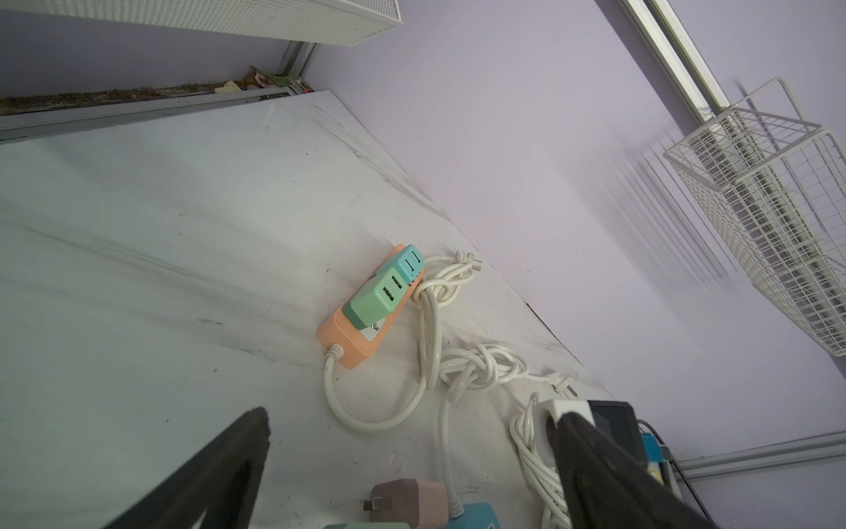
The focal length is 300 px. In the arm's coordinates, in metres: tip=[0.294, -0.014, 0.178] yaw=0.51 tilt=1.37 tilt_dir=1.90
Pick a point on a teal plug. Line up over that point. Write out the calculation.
Teal plug: at (406, 261)
Spot straight below the gripper: (237, 512)
Error right in the image ~ 0.056 m
Error up in the image ~ 0.180 m
Image right, in the arm's axes = (cos(yaw), sin(yaw)) = (cos(0.51), sin(0.51)) = (0.873, 0.488)
Image up, in the arm's axes = (-sin(yaw), cos(yaw)) = (-0.488, 0.873)
Move = error right * image right + error up * image up = 0.056 * (0.873, 0.488) + 0.180 * (-0.488, 0.873) = (-0.039, 0.184) m
Goal = tip + move = (0.294, -0.014) + (-0.039, 0.184) = (0.255, 0.170) m
Distance to move = sqrt((-0.039)**2 + 0.184**2) = 0.188 m
Lined up before moving (within 0.02 m)? 0.188 >= 0.02, so no
